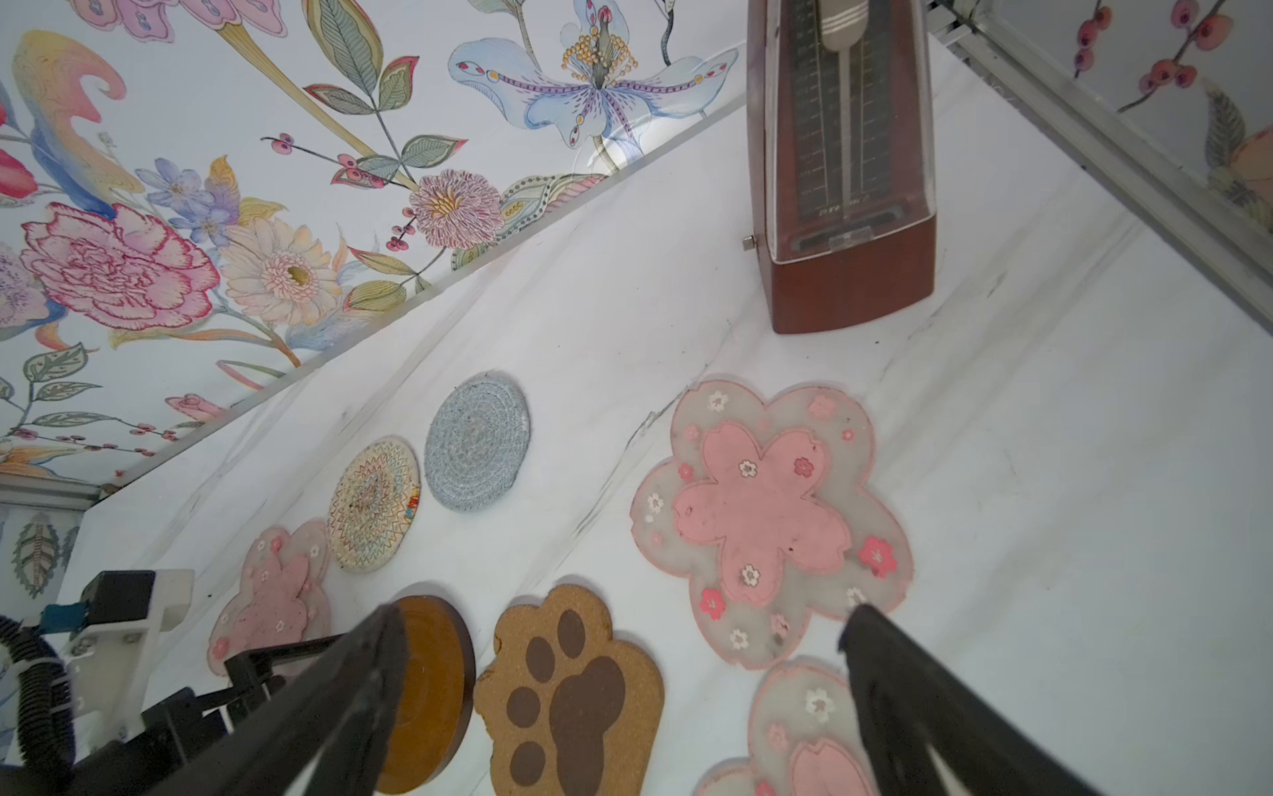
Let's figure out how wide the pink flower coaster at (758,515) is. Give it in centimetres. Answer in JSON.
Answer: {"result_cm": 14}
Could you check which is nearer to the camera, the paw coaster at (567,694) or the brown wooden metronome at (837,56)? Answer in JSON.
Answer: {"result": "brown wooden metronome"}
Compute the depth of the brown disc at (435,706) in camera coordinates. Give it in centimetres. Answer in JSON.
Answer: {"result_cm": 30}
